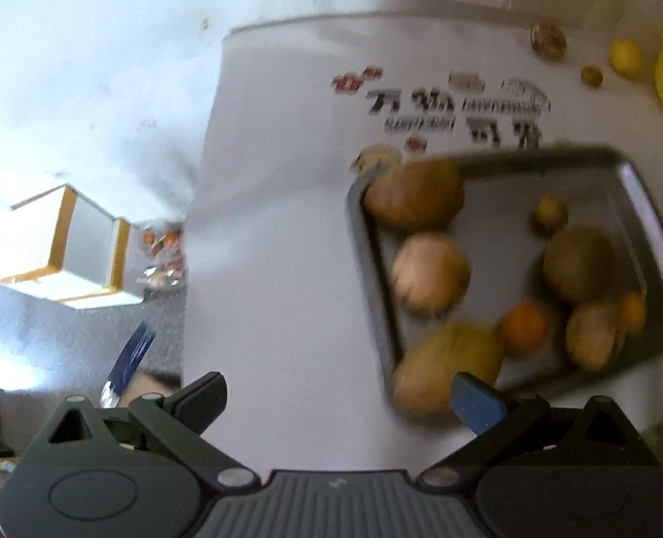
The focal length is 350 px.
Report the depth value at point (149, 526). Roughly is fine. Reply in plain English.

The depth of point (149, 526) is 41 millimeters.

what is distance of point (463, 323) to the camera
Roughly is fine. Reply in plain English.

From the viewpoint of this photo, point (463, 323) is 188 millimeters away.

Let me know how far beyond point (562, 334) point (498, 38) sits along the viewing direction. Roughly is fine. Reply in plain English.

Point (498, 38) is farther from the camera than point (562, 334) by 124 millimeters.

From where the camera stands, is point (455, 84) or point (512, 189) closer? Reply in plain English.

Of point (512, 189) and point (455, 84), the one nearer the lens is point (512, 189).

Say the depth of point (582, 189). Roughly is fine. Reply in plain English.

From the viewpoint of this photo, point (582, 189) is 259 millimeters away.

Any idea how far point (512, 189) is from point (562, 334)? Roughly is fine. Reply in plain English.

The 3D distance between point (512, 189) and point (562, 334) comes to 128 millimeters.

